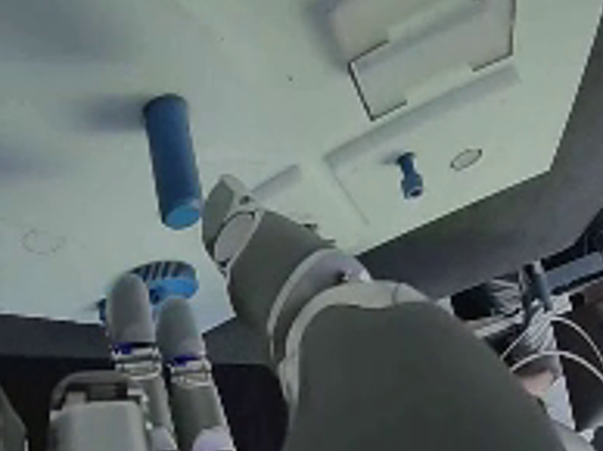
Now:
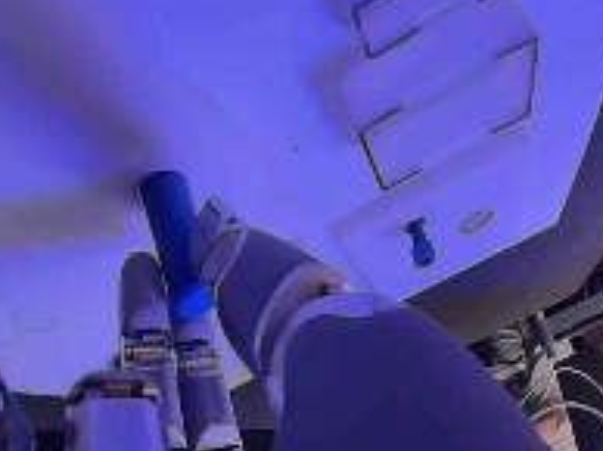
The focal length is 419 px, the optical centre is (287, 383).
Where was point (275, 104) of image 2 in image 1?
[270, 36]
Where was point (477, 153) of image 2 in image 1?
[464, 92]
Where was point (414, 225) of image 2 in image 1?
[405, 158]
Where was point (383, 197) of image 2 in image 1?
[373, 128]
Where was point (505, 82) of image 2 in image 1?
[488, 23]
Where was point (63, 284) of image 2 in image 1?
[70, 205]
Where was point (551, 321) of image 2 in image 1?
[549, 275]
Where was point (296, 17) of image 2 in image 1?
out of view
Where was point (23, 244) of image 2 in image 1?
[34, 165]
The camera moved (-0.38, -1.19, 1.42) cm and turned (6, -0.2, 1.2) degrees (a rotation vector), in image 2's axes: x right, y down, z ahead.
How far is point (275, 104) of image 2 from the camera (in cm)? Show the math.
Same point in image 1: (270, 36)
Lens distortion: too large to triangulate
Depth by eye ≈ 13.3 cm
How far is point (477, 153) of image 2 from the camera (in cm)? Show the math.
Same point in image 1: (464, 92)
Lens distortion: too large to triangulate
Depth by eye ≈ 18.4 cm
